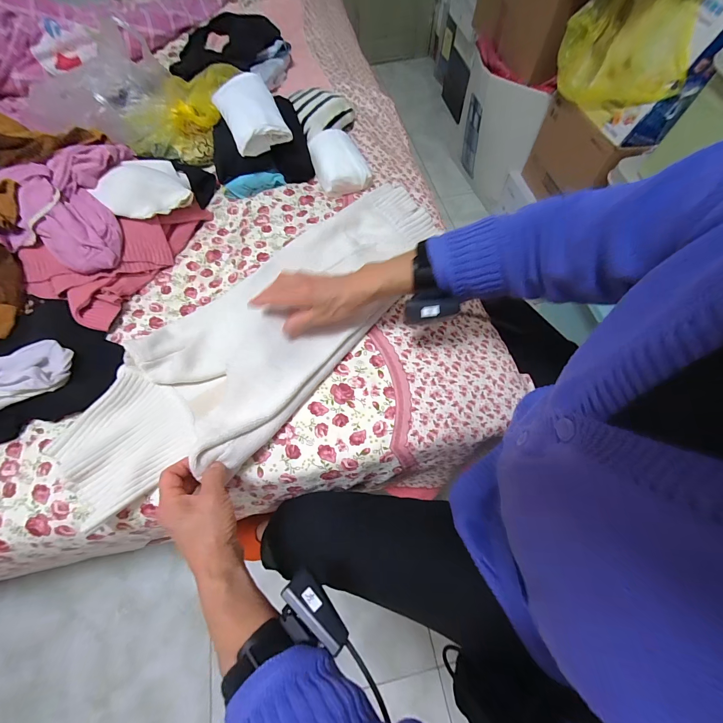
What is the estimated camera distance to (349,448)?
431 millimetres

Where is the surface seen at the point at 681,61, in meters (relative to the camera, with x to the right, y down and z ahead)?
(0.661, -0.621, 0.659)

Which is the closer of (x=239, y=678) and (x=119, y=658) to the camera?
(x=239, y=678)

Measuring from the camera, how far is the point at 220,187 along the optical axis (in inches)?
24.87

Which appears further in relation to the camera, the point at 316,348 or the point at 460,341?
the point at 460,341

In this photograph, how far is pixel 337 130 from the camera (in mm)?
669

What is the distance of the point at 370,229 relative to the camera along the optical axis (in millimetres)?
577

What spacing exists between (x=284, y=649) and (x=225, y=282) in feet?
1.660

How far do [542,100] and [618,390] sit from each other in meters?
1.274

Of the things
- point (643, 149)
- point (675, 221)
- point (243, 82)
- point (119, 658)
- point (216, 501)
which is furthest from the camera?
point (643, 149)

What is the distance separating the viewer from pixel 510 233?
13.80 inches

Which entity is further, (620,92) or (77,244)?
(620,92)

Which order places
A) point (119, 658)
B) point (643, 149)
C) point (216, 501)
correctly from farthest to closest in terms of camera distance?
point (643, 149), point (119, 658), point (216, 501)

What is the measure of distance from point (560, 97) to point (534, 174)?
20.7 centimetres

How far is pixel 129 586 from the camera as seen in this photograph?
0.768m

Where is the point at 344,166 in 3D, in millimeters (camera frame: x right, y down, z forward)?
(-33, -370, 604)

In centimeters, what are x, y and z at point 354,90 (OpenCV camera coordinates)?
(-1.7, -70.6, 83.1)

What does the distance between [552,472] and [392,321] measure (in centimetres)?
32.5

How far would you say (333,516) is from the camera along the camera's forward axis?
46.8 cm

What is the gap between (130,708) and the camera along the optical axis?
2.152 ft

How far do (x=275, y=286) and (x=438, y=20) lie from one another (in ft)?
7.391

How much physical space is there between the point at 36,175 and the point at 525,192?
4.447 ft

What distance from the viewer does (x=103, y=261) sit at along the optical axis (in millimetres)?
511
